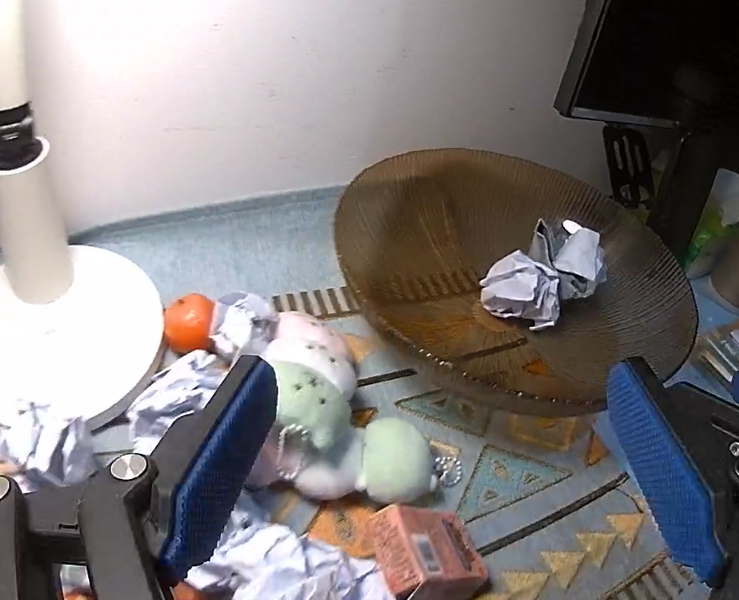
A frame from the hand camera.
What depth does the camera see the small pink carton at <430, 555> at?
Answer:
about 20.9 centimetres
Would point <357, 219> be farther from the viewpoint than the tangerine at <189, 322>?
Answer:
yes
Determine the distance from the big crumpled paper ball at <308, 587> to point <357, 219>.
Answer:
about 25.7 centimetres
